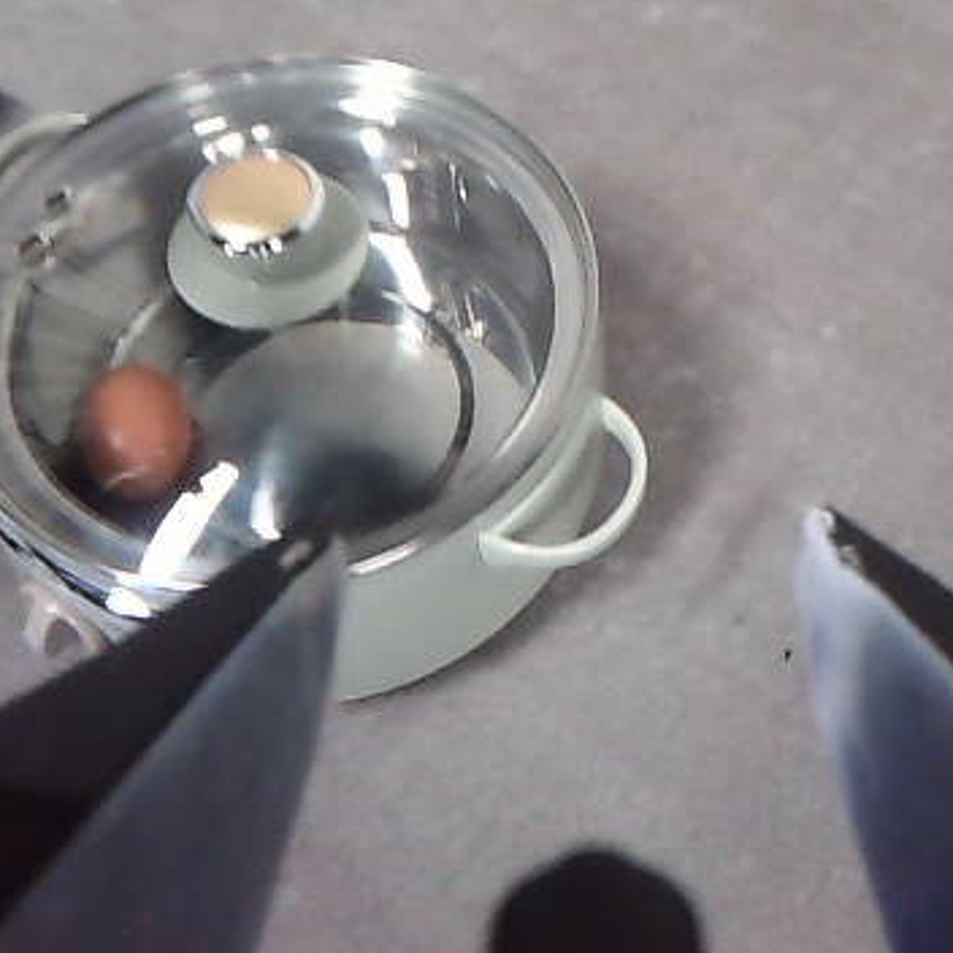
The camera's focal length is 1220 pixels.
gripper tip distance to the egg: 38.8 centimetres
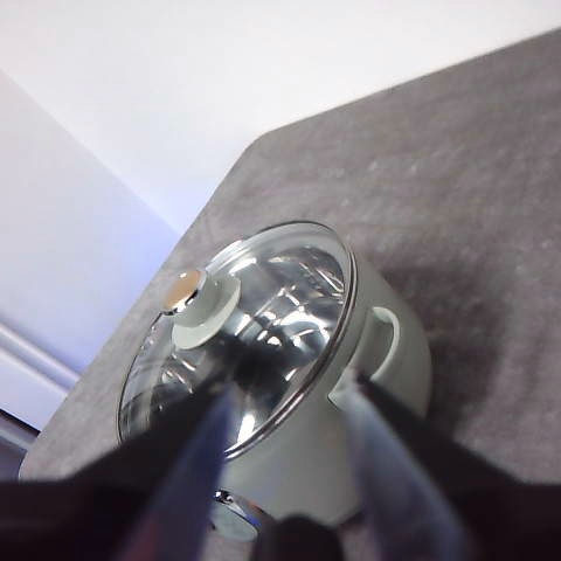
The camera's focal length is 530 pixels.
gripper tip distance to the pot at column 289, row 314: 37.6 centimetres
